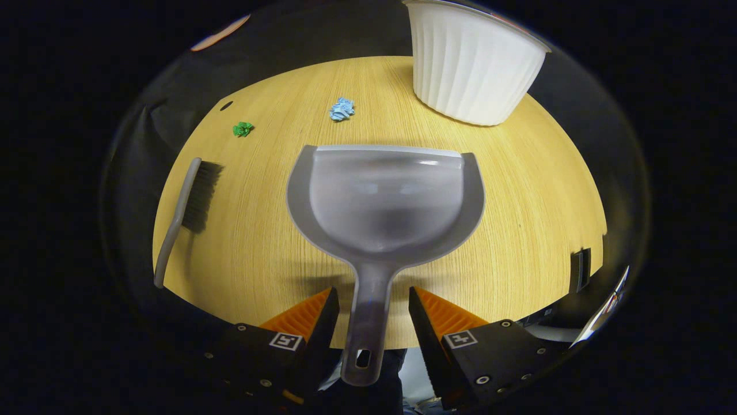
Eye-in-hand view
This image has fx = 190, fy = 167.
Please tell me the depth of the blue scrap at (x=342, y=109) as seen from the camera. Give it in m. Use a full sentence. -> The distance between the lens and the blue scrap at (x=342, y=109) is 0.244 m.
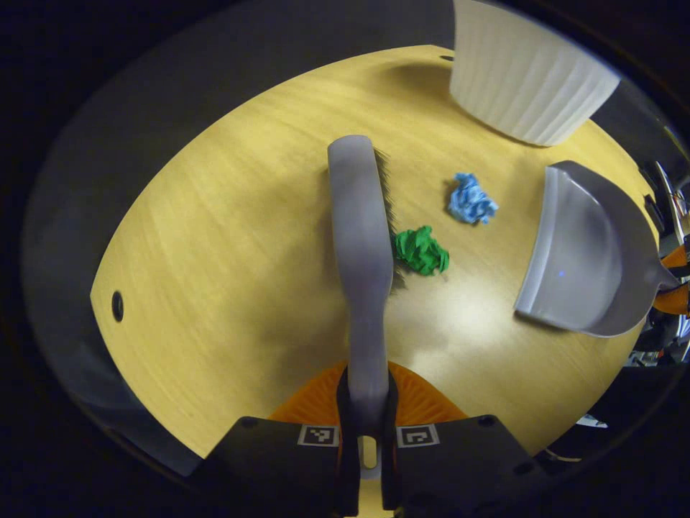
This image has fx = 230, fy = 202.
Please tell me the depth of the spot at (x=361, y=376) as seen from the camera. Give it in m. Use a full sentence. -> The distance between the lens and the spot at (x=361, y=376) is 0.101 m.
